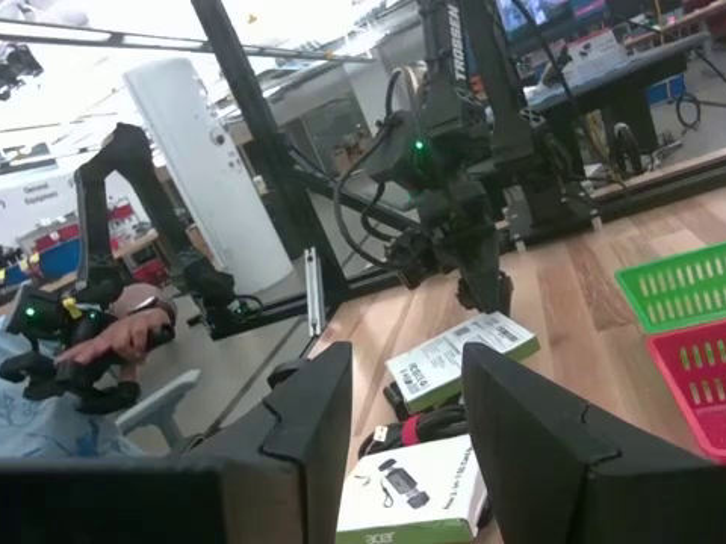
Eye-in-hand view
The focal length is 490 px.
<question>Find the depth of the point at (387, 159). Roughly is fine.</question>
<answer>49 cm</answer>
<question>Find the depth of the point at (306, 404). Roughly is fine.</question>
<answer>7 cm</answer>
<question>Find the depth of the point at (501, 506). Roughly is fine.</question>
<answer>8 cm</answer>
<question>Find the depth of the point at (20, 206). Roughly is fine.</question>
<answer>388 cm</answer>
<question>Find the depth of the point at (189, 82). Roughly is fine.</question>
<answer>403 cm</answer>
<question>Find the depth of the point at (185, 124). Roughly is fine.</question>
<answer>406 cm</answer>
